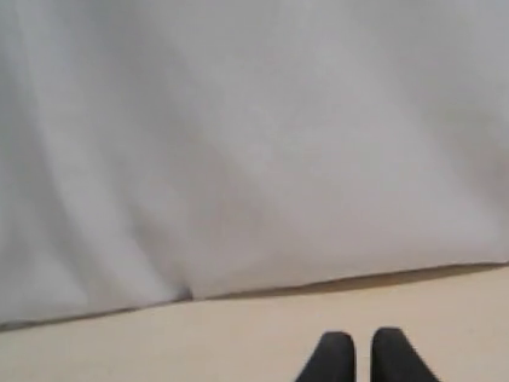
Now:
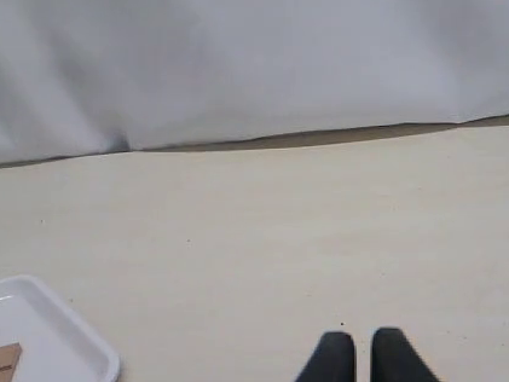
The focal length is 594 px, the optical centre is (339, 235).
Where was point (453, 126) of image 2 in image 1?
[500, 266]
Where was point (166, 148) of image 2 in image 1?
[225, 295]
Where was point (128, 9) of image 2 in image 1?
[196, 176]
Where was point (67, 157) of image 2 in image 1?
[135, 309]
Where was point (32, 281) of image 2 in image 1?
out of view
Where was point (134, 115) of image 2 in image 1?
[197, 267]
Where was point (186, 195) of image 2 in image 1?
[244, 341]
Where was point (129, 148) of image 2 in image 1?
[193, 297]
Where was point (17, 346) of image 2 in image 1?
out of view
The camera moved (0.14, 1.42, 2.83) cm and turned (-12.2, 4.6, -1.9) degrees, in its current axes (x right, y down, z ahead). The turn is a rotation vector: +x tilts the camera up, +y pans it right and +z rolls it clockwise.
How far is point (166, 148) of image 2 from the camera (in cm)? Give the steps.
Same point in image 1: (225, 295)
Lens distortion: small
With the camera's turn undone = (225, 295) rotated by (12.2, -4.6, 1.9) degrees = (174, 163)
Parallax in y = 163 - 148 = 15 px
Pixels from centre = 163 - 235 = -72 px
Depth = (focal length · move down - pixels from centre · move ahead) / parallax = (594 · 1.42 - (-72) · 2.83) / 15 = (843.48 - (-203.76)) / 15 = 1047.24 / 15 = 69.8 cm
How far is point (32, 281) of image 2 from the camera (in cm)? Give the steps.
Same point in image 1: out of view, so can't triangulate
Estimated depth ≈ 48.3 cm
